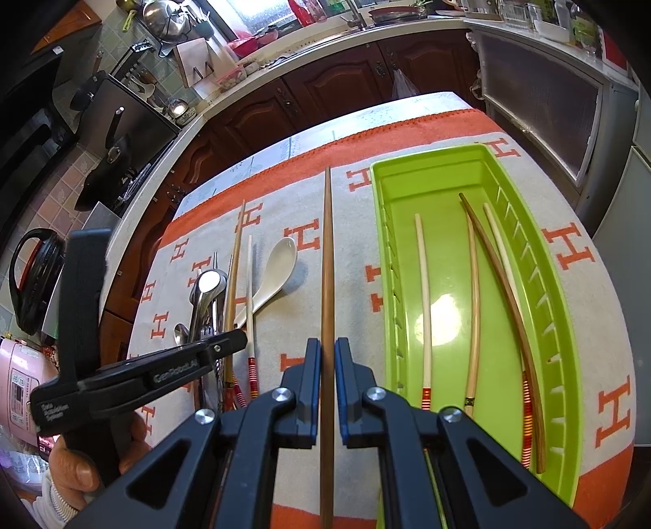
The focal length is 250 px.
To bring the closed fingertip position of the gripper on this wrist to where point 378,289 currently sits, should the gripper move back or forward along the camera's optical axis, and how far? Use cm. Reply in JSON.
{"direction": "forward", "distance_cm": 7.6}

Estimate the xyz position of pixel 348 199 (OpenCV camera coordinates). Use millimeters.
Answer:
(25, -92, 271)

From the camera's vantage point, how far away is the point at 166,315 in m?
0.327

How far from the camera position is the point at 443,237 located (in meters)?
0.198

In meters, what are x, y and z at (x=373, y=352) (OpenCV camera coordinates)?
(0.036, 0.055, 0.182)

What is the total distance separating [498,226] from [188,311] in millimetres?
378

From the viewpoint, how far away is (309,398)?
7.7cm

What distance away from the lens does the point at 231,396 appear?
0.206 metres

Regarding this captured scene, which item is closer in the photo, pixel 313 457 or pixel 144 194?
pixel 313 457

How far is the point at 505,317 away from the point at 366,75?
92.1 centimetres

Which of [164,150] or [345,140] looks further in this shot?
[164,150]

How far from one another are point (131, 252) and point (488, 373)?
2.219 feet

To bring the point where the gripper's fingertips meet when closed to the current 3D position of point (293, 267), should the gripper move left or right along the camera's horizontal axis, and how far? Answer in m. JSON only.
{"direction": "left", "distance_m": 0.031}

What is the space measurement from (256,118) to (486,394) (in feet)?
3.446

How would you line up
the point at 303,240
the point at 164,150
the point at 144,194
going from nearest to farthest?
the point at 303,240
the point at 144,194
the point at 164,150

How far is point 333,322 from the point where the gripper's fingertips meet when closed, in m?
0.015

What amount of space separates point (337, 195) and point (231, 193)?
231 millimetres

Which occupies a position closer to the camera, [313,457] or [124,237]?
[313,457]

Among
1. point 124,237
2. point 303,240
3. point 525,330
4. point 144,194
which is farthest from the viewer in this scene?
point 144,194

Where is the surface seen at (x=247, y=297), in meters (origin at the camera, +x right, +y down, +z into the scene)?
(-0.087, 0.019, 0.262)

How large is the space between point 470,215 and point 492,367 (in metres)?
0.130

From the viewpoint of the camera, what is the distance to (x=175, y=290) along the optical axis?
345 millimetres

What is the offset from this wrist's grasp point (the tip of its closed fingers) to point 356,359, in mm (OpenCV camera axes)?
(22, 25, 56)

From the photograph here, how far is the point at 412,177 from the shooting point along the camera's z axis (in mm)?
215

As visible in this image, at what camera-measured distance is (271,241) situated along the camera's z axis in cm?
29.1

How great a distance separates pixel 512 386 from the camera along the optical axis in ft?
0.401

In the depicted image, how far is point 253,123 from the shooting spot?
2.679ft
